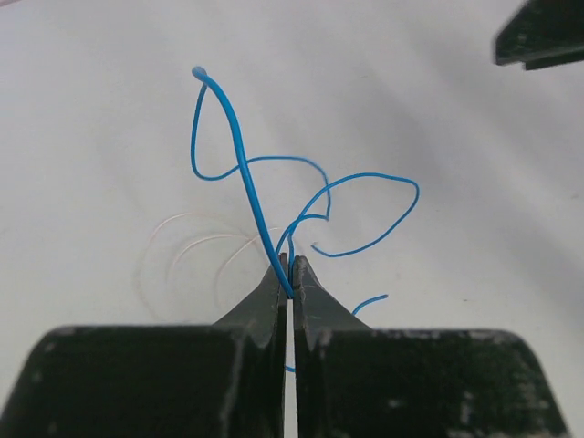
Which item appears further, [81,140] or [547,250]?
[81,140]

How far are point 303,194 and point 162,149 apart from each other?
156 millimetres

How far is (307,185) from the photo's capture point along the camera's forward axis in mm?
359

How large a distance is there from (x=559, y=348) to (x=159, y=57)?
1.663 feet

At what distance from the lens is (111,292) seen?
0.322m

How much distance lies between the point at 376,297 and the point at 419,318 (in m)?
0.042

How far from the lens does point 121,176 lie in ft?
1.186

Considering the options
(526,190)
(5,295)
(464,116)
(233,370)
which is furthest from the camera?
(464,116)

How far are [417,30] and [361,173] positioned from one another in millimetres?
212

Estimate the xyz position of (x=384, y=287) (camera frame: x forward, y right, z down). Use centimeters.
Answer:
(32.5, 8.2, 6.0)

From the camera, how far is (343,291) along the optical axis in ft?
1.063

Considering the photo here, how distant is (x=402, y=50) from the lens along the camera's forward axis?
420mm

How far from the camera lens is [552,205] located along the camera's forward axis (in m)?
0.354

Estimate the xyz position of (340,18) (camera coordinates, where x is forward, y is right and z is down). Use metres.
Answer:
(0.437, 0.056, -0.251)

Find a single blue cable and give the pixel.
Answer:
(249,182)

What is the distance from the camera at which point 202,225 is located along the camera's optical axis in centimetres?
34.5

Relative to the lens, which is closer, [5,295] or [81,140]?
[5,295]

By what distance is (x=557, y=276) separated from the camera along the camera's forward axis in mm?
330
